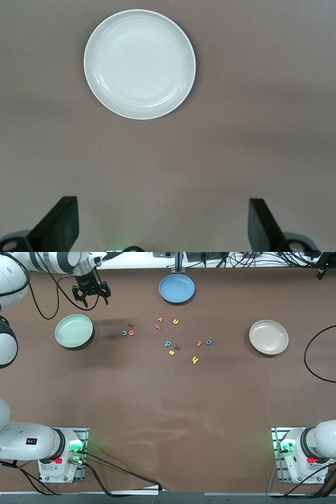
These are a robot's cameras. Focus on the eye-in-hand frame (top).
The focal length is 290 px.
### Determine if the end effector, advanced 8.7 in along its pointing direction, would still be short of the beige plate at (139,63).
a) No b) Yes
b)

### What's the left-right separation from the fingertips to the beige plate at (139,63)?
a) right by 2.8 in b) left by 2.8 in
b)

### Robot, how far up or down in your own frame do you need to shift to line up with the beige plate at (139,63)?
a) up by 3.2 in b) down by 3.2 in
a)

